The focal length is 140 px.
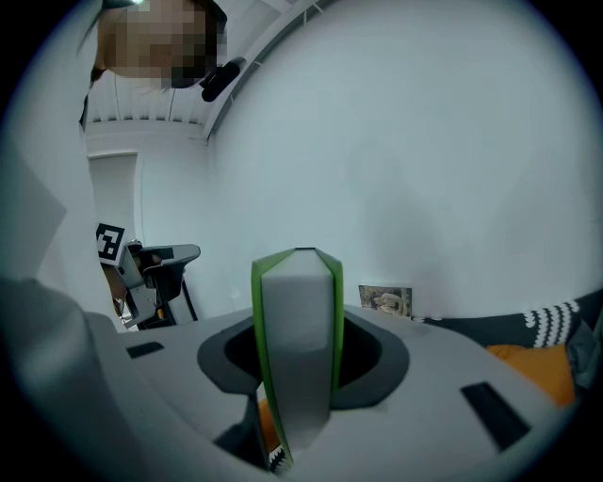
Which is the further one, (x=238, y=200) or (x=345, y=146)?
(x=238, y=200)

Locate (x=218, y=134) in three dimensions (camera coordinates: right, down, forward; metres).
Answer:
(-1.201, -1.456, 1.565)

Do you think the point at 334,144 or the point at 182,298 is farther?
the point at 182,298

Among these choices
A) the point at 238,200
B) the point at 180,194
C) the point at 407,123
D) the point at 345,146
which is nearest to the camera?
the point at 407,123

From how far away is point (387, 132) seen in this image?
42.5cm

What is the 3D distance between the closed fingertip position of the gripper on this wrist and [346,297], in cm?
63.7

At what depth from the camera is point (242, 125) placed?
3.633 feet

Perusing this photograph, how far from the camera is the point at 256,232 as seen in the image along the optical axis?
1118 mm

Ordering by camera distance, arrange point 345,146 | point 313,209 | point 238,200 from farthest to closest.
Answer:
point 238,200, point 313,209, point 345,146

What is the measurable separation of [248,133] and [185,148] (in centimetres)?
131.2

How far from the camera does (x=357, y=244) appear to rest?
588 mm

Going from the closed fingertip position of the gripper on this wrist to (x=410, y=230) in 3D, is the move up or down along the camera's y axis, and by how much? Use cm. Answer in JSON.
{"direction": "up", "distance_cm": 7.9}

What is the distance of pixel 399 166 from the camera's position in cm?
42.7

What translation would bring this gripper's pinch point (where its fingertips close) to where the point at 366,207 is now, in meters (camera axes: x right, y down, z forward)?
(0.262, -0.173, 0.432)

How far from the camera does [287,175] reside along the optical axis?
0.806 m

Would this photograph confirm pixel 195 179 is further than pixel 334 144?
Yes

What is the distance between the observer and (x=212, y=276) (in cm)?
169.2

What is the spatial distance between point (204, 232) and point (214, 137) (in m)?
1.414

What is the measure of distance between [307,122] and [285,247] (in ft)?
2.454

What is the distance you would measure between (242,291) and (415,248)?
5.640 ft

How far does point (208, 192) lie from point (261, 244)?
1.379m

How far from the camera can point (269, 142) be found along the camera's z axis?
0.873 meters

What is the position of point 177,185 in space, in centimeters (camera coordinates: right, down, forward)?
(-164.5, -67.4, 144.2)

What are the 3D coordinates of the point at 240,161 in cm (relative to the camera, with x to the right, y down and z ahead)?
(-58.5, -70.9, 117.3)

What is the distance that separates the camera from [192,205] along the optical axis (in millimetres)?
1584

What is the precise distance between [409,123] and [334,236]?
564 millimetres

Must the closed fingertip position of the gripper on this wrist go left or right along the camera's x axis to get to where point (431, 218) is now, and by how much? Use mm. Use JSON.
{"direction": "right", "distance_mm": 440}
